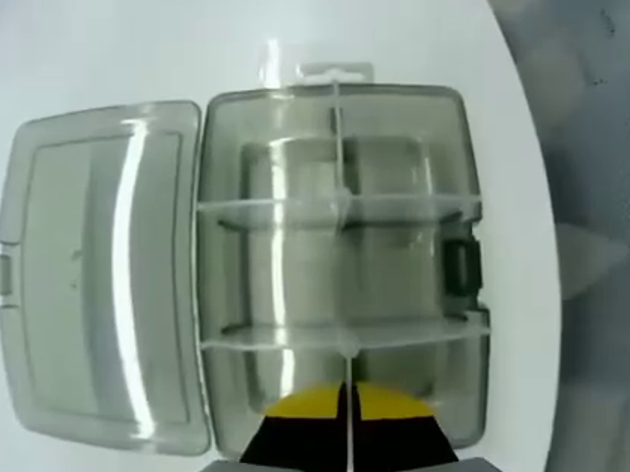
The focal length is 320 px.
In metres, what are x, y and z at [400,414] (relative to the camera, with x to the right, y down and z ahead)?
(0.024, 0.052, 0.080)

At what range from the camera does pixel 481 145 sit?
0.568ft

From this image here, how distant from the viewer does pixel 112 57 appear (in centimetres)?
20.0

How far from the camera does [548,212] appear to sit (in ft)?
0.541

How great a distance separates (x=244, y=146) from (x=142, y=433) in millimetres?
158

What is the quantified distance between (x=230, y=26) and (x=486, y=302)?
25.5cm

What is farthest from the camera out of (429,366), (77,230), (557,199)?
(557,199)

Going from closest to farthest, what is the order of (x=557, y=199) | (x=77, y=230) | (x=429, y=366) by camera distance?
1. (x=77, y=230)
2. (x=429, y=366)
3. (x=557, y=199)

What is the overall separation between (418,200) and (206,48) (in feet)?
0.605

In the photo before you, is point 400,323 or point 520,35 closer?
point 400,323

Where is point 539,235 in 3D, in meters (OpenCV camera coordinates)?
(0.139, -0.002, 0.163)

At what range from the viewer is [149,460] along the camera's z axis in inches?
6.08

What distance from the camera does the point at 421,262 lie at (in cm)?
16.4

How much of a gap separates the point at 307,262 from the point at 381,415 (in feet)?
0.318

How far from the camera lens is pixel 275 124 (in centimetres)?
15.5

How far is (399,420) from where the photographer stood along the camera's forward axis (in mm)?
76

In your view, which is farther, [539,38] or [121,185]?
[539,38]

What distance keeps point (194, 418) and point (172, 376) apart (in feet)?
0.071

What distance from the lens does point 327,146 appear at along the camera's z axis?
174mm

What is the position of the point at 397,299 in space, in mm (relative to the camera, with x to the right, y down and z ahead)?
(43, 33, 161)

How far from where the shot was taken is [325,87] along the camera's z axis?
131 mm

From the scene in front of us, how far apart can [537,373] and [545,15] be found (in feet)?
0.866

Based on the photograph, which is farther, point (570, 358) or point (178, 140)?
point (570, 358)
